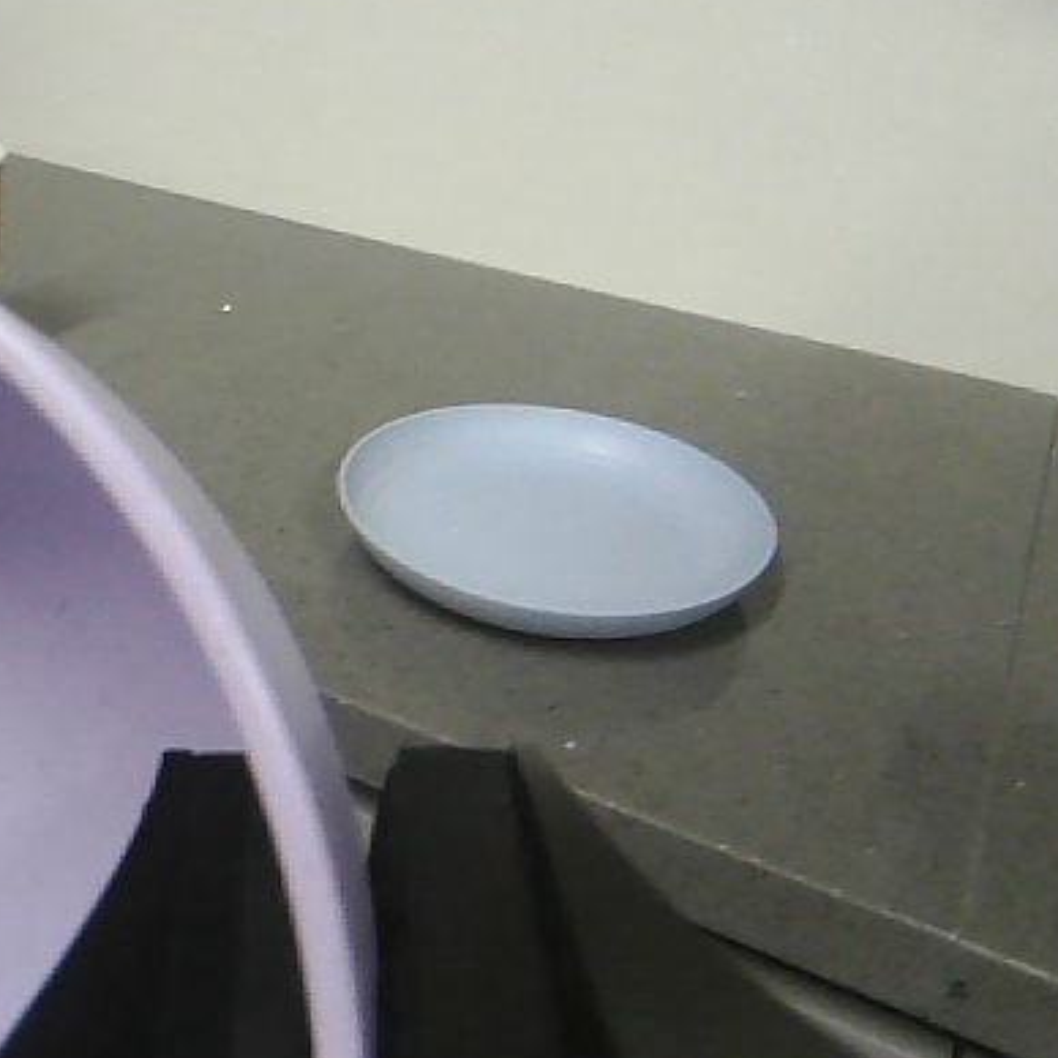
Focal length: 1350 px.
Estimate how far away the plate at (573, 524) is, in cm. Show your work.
Real size ≈ 21.9 cm
Endpoints: (337, 491), (777, 554)
Size in pixels = √((777 − 337)² + (554 − 491)²) = 444 px
Distance from the camera = focal length × real size ÷ size in pixels = 1350 × 21.9 ÷ 444 = 66.6 cm
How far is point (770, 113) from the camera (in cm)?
98.7
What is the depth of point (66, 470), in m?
0.128
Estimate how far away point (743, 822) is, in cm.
52.7
